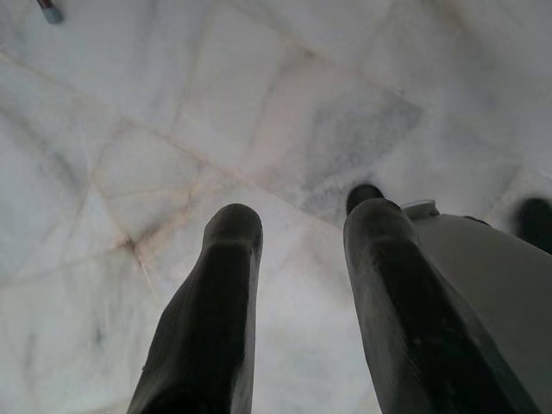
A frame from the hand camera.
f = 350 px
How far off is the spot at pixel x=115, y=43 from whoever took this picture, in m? 0.599 m
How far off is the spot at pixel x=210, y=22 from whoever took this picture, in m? 0.574 m
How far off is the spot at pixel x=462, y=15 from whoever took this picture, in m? 0.531 m
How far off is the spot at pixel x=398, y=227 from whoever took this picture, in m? 0.082 m
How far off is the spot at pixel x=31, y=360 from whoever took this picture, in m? 0.697 m
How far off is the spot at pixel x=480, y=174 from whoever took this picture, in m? 0.557 m
